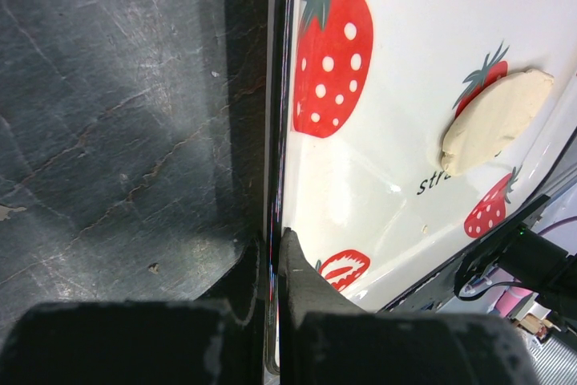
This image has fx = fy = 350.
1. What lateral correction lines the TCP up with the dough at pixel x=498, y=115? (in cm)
right: 14.0 centimetres
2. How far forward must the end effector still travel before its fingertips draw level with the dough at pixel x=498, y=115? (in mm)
94 millimetres
